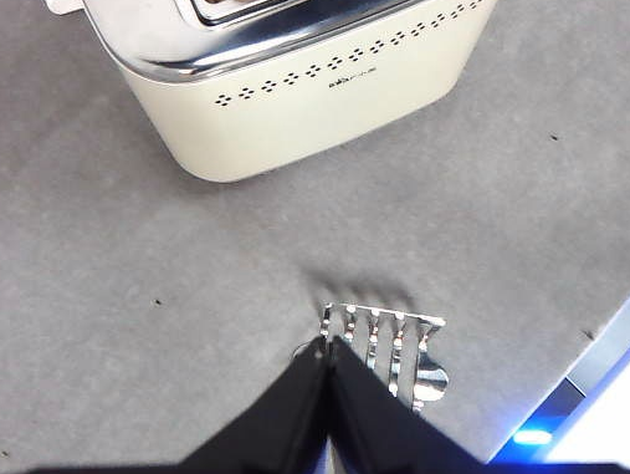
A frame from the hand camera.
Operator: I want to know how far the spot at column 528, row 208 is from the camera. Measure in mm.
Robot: Maybe 464 mm.
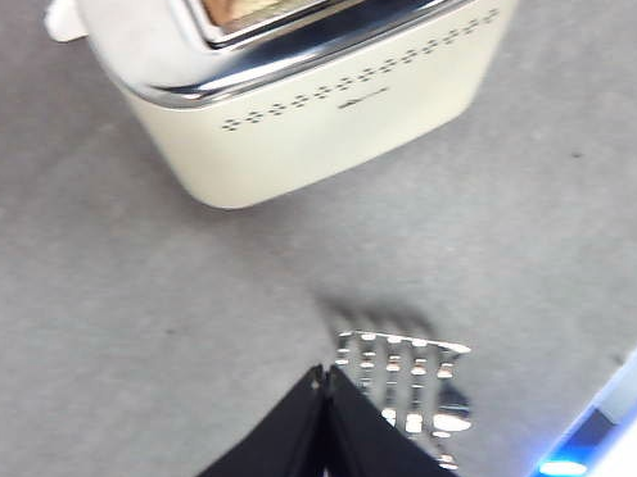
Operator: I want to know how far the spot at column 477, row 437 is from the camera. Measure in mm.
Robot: Maybe 415 mm.
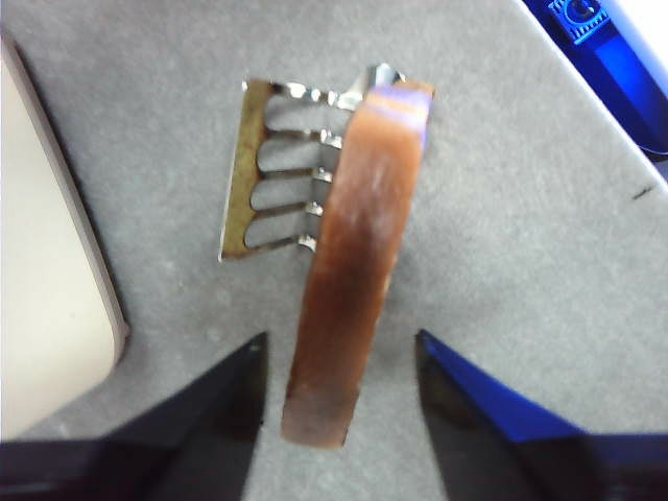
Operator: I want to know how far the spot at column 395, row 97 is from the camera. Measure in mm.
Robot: Maybe 116 mm.
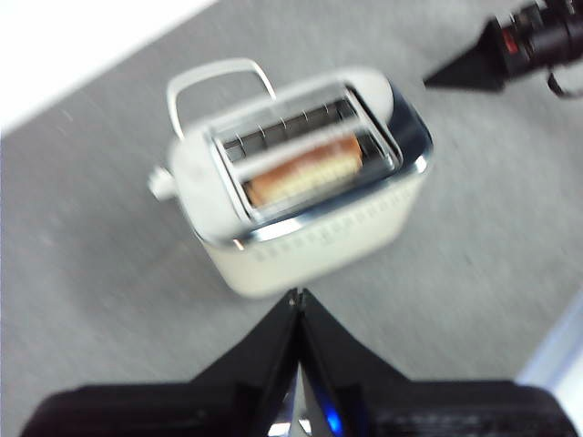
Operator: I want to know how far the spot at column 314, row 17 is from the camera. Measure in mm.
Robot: Maybe 754 mm.
